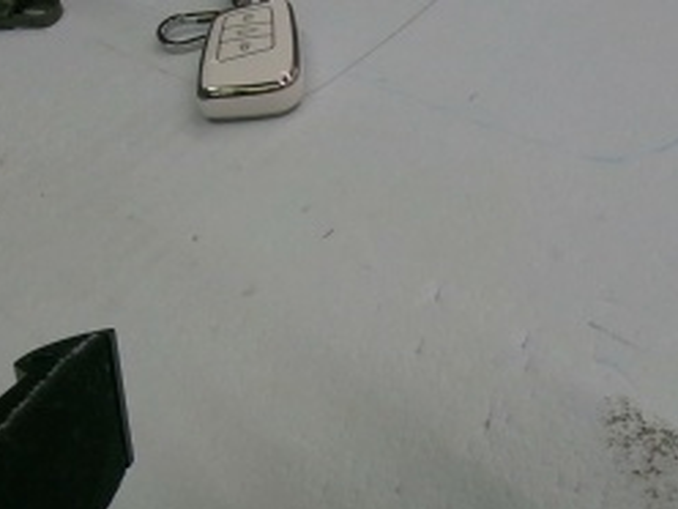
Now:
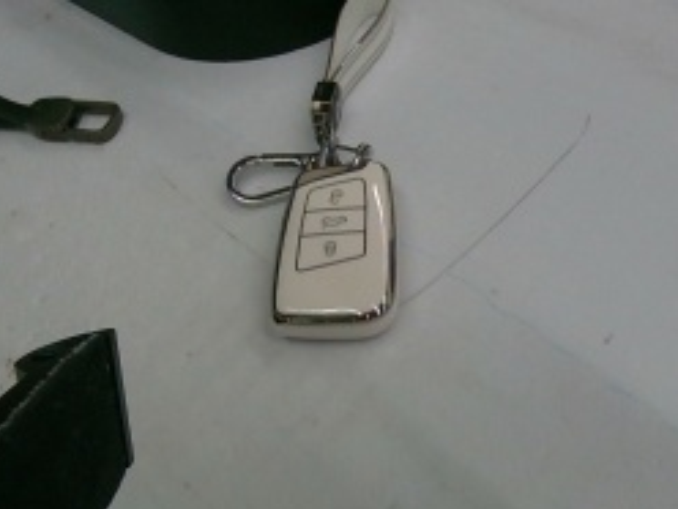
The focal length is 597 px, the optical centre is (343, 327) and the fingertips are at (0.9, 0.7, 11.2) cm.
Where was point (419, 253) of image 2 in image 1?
[320, 65]
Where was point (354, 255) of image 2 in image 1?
[264, 48]
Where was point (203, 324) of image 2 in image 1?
[141, 123]
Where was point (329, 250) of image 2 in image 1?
[244, 47]
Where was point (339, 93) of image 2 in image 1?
out of view
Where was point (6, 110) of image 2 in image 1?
out of view
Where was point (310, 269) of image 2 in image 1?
[229, 59]
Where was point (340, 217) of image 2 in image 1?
[251, 28]
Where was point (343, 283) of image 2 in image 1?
[256, 66]
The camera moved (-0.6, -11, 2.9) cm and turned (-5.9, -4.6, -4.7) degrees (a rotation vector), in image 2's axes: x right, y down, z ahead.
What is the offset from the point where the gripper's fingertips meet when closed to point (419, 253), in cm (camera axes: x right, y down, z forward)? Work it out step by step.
Match in image 1: (320, 65)
Lens distortion: small
Without the rotation = (320, 65) rotated by (5.9, 4.6, 4.7) degrees = (393, -12)
Parallax in y = -12 − 253 = -265 px
Pixels from centre = -12 − 327 = -339 px
Depth = (focal length × move down − pixels from centre × move ahead) / parallax = (597 × (-11) − (-339) × 2.9) / (-265) = (-6567 − (-983.1)) / (-265) = -5583.9 / (-265) = 21.1 cm
Right of the camera = (x − centre x) × depth / focal length = (419 − 343) × 21.1 / 597 = 2.7 cm
Down from the camera = (y − centre y) × depth / focal length = (253 − 327) × 21.1 / 597 = -2.6 cm
From the fingertips = (right, down, depth) − fingertips = (2.7, -2.6, 21.1) − (0.9, 0.7, 11.2) = (1.8, -3.3, 9.9) cm
Is that point where the fingertips would close? no
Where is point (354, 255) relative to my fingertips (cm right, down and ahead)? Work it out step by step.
Match in image 1: (264, 48)
Lens distortion: small
Without the rotation = (264, 48) rotated by (5.9, 4.6, 4.7) degrees = (336, -33)
Parallax in y = -33 − 255 = -288 px
Pixels from centre = -33 − 327 = -360 px
Depth = (focal length × move down − pixels from centre × move ahead) / parallax = (597 × (-11) − (-360) × 2.9) / (-288) = (-6567 − (-1044)) / (-288) = -5523 / (-288) = 19.2 cm
Right of the camera = (x − centre x) × depth / focal length = (354 − 343) × 19.2 / 597 = 0.4 cm
Down from the camera = (y − centre y) × depth / focal length = (255 − 327) × 19.2 / 597 = -2.3 cm
From the fingertips = (right, down, depth) − fingertips = (0.4, -2.3, 19.2) − (0.9, 0.7, 11.2) = (-0.5, -3.0, 8.0) cm
Is that point where the fingertips would close? no
